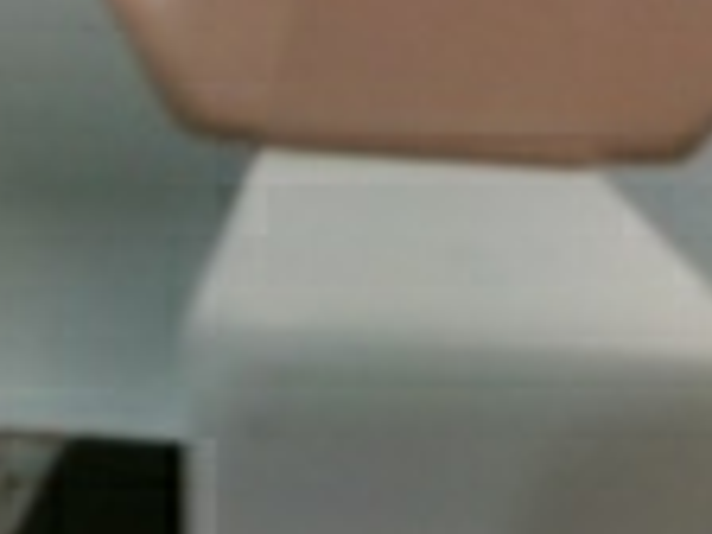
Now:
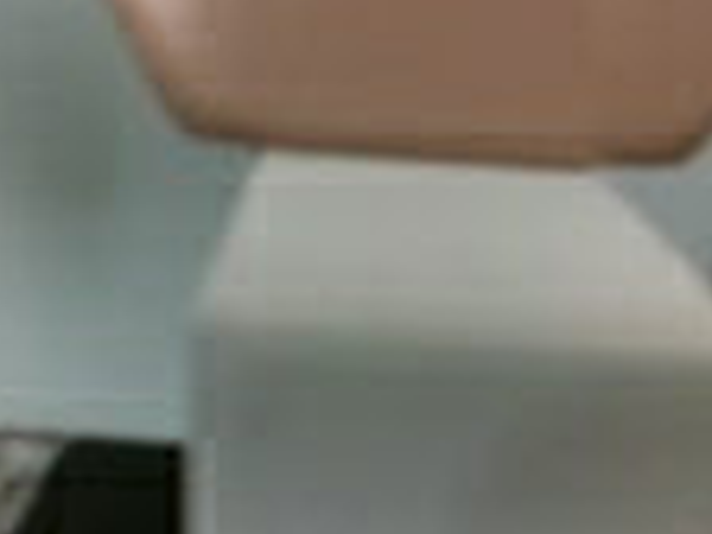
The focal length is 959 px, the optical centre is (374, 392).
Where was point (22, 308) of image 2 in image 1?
out of view
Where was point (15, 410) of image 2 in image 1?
out of view
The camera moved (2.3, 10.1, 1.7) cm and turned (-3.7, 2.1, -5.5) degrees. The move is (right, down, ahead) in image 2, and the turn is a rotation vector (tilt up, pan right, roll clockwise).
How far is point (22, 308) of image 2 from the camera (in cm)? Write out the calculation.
Match in image 1: out of view, so can't triangulate
Depth by eye ≈ 20.2 cm
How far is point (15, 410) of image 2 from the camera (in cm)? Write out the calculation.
Match in image 1: out of view, so can't triangulate
Depth by eye ≈ 21.5 cm
